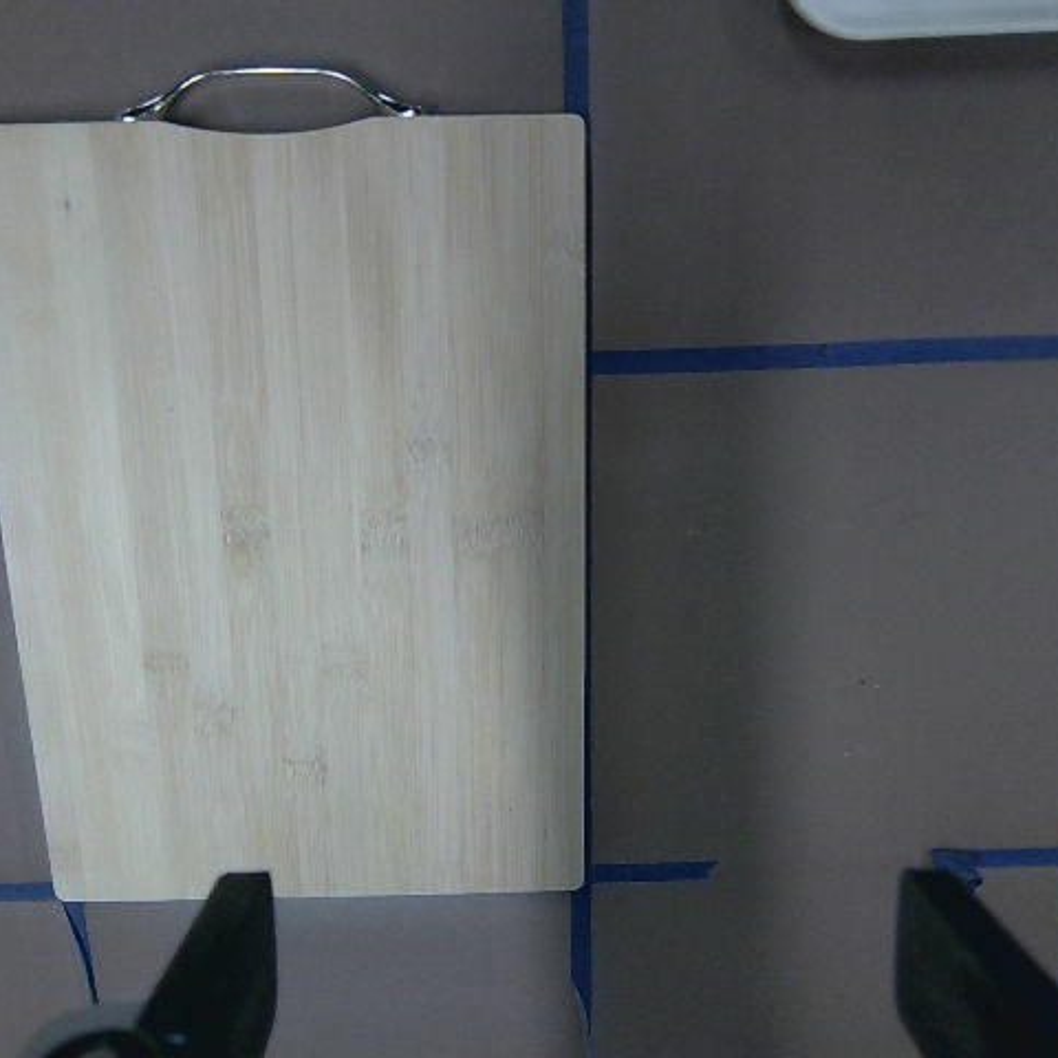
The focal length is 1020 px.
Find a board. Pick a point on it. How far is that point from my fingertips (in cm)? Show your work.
Where the fingertips would meet: at (576, 899), depth: about 16.0 cm
Board: at (285, 486), depth: about 41.8 cm
Ahead = object depth - fingertip depth = 41.8 - 16.0 = 25.8 cm
Right of the fingertips: about -9.9 cm
Down from the fingertips: about -7.7 cm
Total distance = sqrt(ahead^2 + right^2 + down^2) = sqrt(25.8^2 + (-9.9)^2 + (-7.7)^2) = 28.7 cm
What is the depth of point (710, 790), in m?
0.47
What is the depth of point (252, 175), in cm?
39.0
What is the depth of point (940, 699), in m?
0.46
